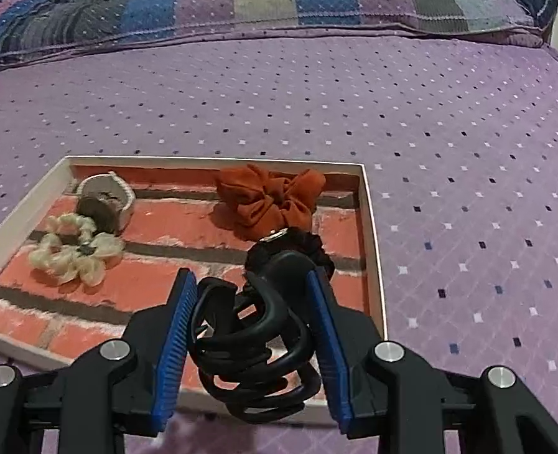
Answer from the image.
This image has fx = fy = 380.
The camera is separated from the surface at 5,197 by 38.7 cm.
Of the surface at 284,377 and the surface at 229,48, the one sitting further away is the surface at 229,48.
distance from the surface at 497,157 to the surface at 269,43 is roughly 62.8 cm
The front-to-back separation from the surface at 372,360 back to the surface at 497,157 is 34.2 cm.
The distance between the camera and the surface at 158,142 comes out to 47.1 cm.
